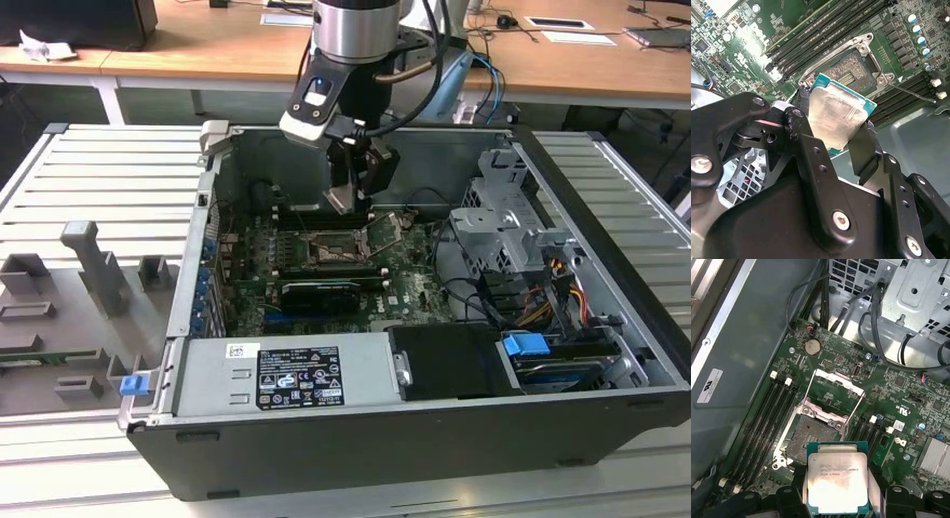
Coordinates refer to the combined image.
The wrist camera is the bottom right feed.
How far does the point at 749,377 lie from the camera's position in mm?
242

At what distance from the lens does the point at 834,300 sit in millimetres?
306

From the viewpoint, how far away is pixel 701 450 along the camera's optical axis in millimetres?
215

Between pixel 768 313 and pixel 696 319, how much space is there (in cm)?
8.9

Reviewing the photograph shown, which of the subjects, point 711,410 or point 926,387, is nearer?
point 711,410

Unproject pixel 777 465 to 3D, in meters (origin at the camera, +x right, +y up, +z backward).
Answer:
(-0.055, -0.099, -0.275)

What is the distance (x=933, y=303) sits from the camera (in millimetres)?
201

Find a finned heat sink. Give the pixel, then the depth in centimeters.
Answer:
[941,456], 26.1 centimeters

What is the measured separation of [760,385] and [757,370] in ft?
0.11

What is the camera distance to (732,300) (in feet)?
0.45

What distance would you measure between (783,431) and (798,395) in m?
0.05

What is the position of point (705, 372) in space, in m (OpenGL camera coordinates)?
(-0.084, 0.012, -0.159)

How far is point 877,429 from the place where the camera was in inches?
10.57

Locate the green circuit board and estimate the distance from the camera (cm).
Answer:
[897,394], 27.8 cm

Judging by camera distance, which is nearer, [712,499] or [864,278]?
[864,278]

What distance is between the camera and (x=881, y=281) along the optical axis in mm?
234

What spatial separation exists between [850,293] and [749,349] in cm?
16.6

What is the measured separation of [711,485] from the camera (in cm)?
27.5

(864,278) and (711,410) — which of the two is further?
(864,278)

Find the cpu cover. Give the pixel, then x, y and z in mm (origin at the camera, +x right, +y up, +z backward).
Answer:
(838, 379), at (23, 12, -280)
